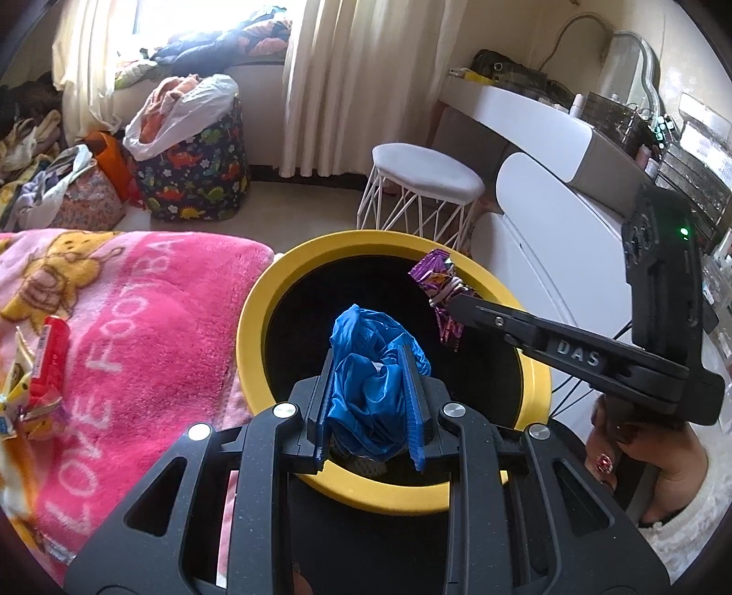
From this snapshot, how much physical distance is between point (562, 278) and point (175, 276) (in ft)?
2.042

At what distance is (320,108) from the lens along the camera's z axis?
1.021 meters

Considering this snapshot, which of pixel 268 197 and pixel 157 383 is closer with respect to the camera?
pixel 157 383

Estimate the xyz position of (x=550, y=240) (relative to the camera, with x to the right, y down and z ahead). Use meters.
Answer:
(0.388, -0.106, 0.496)

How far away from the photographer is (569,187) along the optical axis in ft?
1.450

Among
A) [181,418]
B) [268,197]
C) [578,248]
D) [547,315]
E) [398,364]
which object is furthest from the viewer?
[268,197]

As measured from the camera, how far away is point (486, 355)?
10.91 inches

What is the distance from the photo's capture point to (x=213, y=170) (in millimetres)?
908

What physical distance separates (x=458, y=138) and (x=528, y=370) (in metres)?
1.318

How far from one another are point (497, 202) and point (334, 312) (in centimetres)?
66.2

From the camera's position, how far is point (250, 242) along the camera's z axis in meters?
0.324

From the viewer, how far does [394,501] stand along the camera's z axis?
125 mm

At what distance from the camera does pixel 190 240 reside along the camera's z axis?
0.920ft

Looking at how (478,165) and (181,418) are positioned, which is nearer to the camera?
(181,418)

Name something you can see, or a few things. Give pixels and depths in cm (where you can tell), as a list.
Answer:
- pink blanket [137, 321]: 19.4 cm
- crumpled blue plastic bag [366, 348]
- white wire stool [426, 183]
- white dressing table [540, 137]: 49.8 cm
- dinosaur-print laundry bag [197, 174]: 87.4 cm

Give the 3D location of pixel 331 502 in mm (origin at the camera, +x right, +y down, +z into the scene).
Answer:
(-22, 136, 143)

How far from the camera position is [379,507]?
121 mm

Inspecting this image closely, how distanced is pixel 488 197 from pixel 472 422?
863 millimetres
